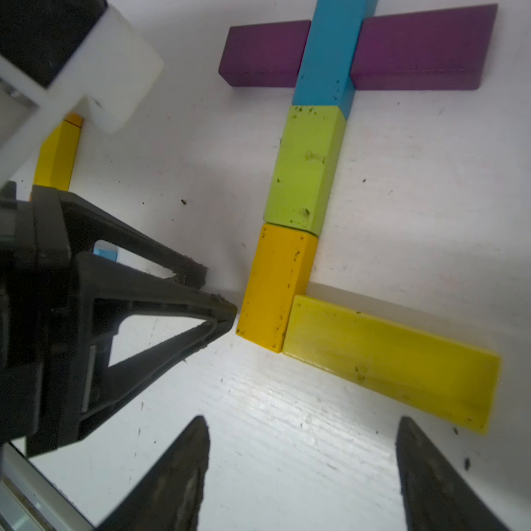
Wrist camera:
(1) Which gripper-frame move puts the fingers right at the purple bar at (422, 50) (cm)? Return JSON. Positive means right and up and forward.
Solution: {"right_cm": 5.7, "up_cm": 10.9, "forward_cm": 10.1}
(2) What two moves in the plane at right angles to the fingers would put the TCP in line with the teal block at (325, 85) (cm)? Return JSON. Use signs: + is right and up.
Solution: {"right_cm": 1.4, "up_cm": 9.6}
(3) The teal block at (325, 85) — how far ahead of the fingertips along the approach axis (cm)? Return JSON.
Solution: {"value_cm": 11.5}
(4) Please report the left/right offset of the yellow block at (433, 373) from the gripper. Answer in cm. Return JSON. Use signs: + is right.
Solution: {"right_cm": 5.5}
